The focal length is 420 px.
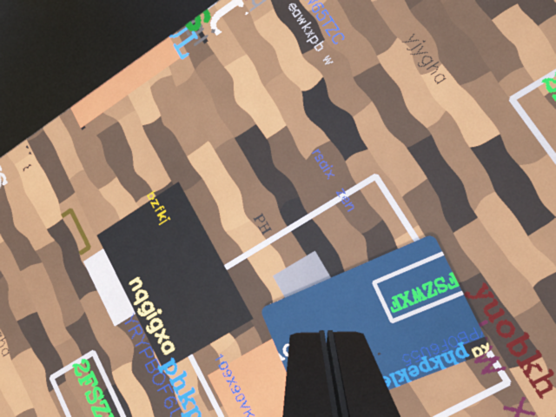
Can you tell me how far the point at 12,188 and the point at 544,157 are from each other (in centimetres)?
26.6

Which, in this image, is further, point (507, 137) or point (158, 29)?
point (158, 29)

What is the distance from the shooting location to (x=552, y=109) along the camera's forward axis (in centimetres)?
17.9

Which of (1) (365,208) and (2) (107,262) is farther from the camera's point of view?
(2) (107,262)

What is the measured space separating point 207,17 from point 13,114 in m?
1.005

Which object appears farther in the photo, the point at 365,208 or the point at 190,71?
the point at 190,71

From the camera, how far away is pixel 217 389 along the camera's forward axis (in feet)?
0.657

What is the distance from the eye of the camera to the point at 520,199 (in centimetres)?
17.9

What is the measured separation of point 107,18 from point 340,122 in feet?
3.191

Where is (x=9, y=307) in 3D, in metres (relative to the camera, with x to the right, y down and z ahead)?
(-0.145, 0.053, 0.228)

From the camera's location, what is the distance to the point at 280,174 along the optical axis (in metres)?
0.201

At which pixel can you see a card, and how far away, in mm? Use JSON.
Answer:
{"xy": [390, 313], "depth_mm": 186}

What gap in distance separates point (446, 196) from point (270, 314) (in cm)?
9.6

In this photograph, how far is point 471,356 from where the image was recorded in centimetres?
17.8

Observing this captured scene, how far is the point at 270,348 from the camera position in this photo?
197 millimetres

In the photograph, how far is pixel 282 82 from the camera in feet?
0.671

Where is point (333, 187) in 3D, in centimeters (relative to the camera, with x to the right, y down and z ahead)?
(2.6, -1.0, 19.6)

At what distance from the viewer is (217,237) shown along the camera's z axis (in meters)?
0.206
